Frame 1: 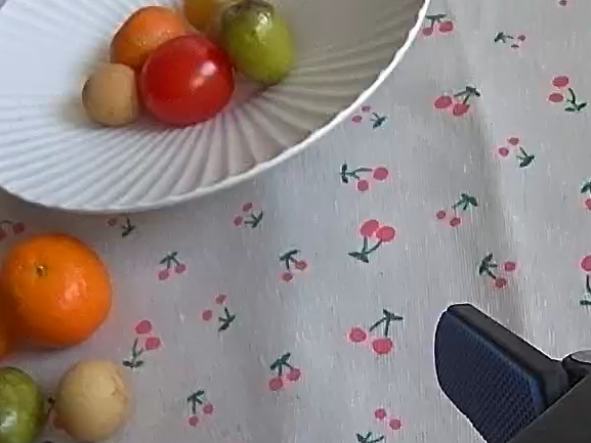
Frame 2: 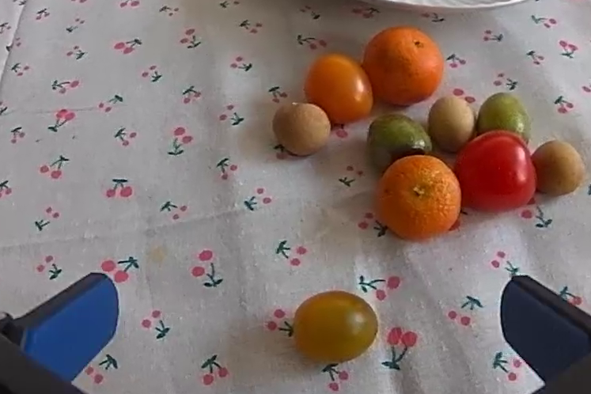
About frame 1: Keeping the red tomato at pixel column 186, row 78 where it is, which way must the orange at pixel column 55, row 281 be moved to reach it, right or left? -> right
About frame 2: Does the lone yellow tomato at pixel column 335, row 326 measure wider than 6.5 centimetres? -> no
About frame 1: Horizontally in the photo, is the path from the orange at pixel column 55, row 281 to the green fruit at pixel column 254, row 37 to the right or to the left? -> right
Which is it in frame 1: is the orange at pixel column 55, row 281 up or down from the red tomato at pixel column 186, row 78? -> down
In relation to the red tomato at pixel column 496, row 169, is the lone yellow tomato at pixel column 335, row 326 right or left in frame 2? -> left
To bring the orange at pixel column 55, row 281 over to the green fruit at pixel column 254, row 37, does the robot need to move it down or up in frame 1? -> up
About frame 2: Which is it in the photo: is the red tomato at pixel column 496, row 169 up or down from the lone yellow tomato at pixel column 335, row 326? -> up
